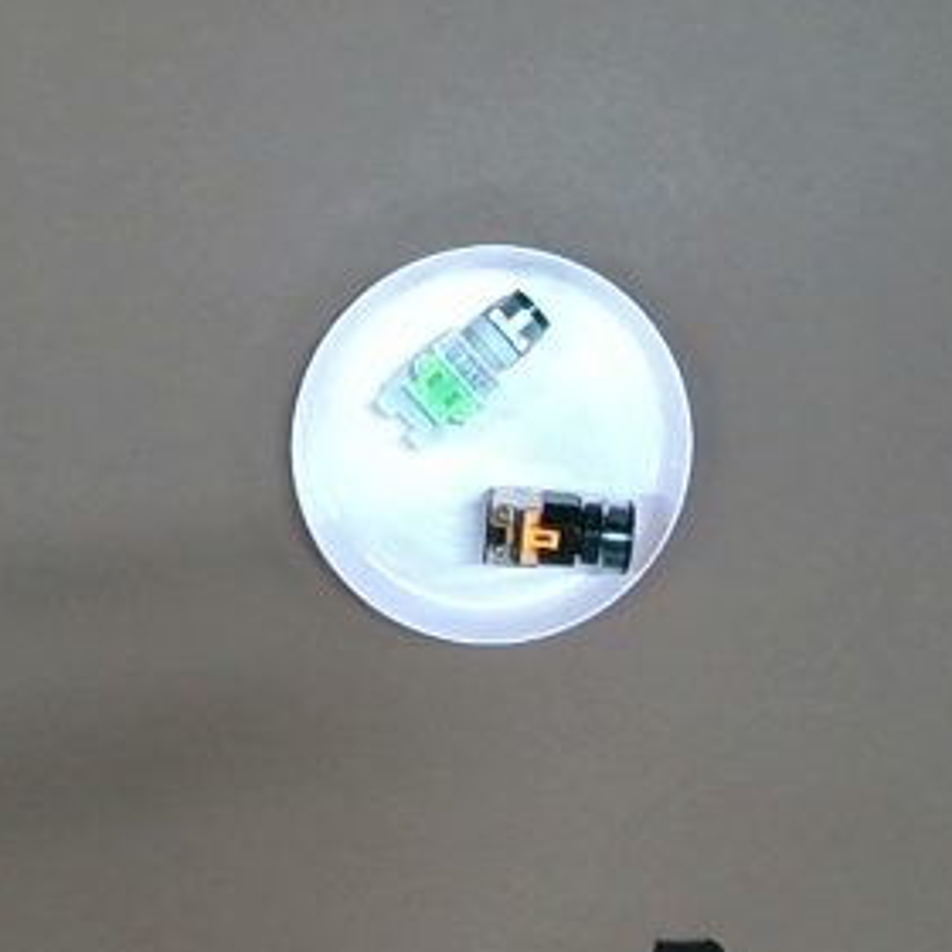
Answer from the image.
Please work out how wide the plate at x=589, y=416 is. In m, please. around 0.185 m
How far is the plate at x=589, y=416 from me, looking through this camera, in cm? around 61.7 cm
